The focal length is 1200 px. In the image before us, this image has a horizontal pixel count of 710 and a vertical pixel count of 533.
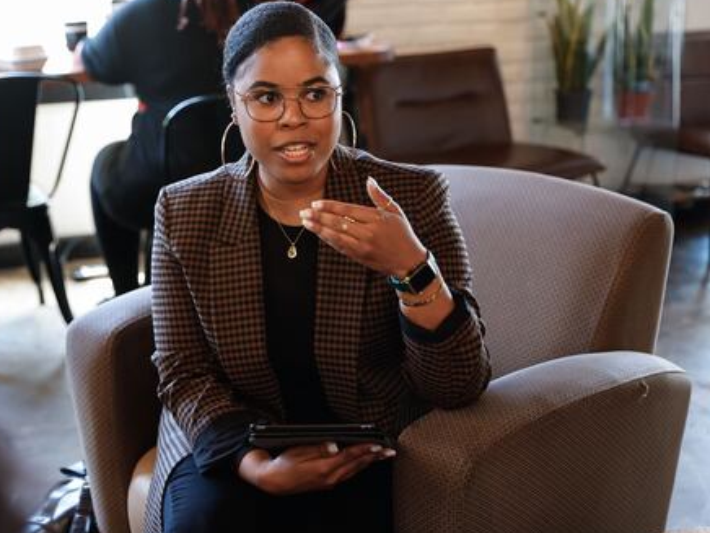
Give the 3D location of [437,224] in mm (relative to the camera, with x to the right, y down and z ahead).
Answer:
(130, -67, 1907)

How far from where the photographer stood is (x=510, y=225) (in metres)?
2.17

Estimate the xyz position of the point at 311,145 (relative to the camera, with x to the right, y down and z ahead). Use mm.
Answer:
(-69, -193, 1914)

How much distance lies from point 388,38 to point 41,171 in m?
1.39

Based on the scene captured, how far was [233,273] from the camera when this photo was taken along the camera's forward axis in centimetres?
191

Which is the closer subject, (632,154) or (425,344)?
(425,344)

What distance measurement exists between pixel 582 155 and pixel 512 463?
8.96 ft

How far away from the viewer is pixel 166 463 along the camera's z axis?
1.90 m

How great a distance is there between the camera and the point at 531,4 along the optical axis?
474 centimetres

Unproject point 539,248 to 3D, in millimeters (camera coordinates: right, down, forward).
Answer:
(324, -32, 2117)

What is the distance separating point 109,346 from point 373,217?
0.59m

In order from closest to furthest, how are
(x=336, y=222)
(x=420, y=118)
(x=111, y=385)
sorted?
(x=336, y=222)
(x=111, y=385)
(x=420, y=118)

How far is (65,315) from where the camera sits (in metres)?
3.68

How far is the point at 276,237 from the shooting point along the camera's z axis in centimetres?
194

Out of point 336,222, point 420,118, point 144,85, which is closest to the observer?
point 336,222

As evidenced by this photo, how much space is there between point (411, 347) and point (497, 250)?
44cm

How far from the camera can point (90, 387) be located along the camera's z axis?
6.64 ft

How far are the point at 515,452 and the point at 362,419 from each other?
0.29 metres

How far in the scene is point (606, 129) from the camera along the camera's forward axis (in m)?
4.66

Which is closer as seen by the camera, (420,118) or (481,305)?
(481,305)

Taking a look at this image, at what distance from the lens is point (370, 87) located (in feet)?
13.9

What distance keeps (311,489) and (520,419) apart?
1.05 ft

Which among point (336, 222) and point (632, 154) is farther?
point (632, 154)
